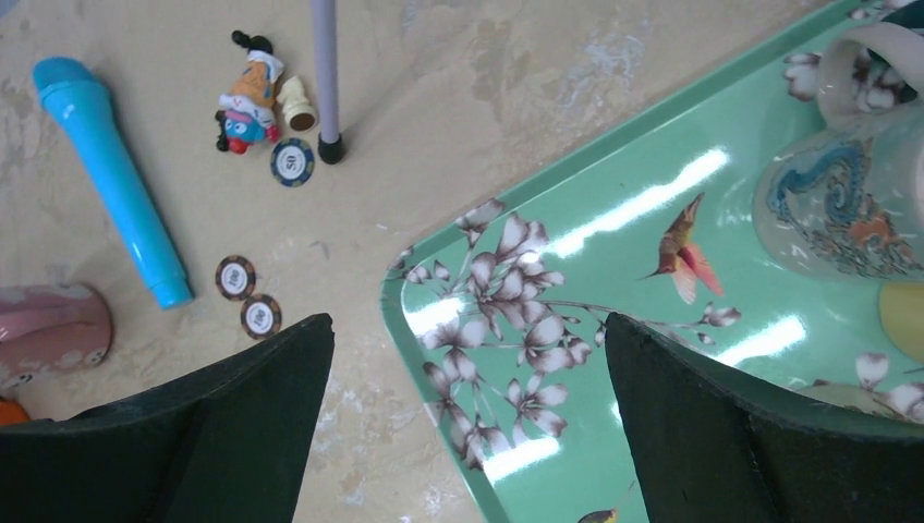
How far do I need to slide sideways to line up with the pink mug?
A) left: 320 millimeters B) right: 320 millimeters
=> A)
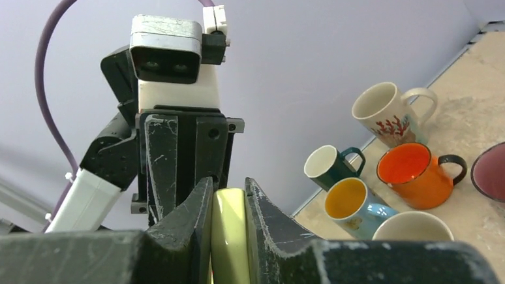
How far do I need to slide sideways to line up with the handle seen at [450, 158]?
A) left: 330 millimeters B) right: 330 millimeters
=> B)
